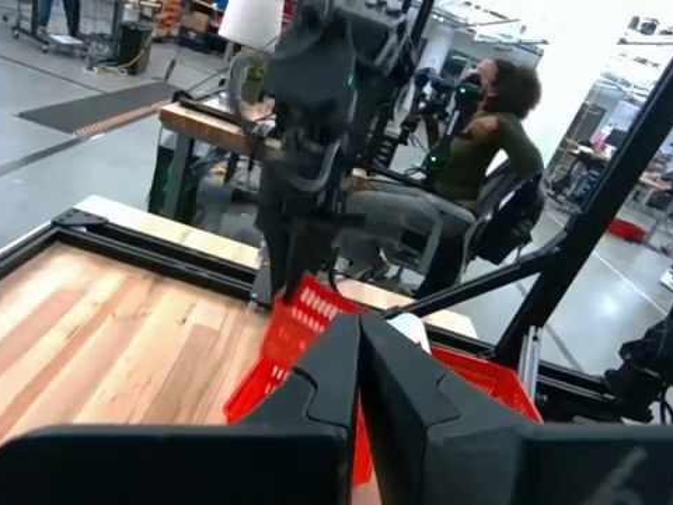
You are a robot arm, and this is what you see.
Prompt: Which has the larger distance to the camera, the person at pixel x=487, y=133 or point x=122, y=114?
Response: Point x=122, y=114.

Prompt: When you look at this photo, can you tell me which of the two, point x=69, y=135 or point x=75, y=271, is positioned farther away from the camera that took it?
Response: Point x=69, y=135.

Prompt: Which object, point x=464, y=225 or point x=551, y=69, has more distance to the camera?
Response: Point x=551, y=69.

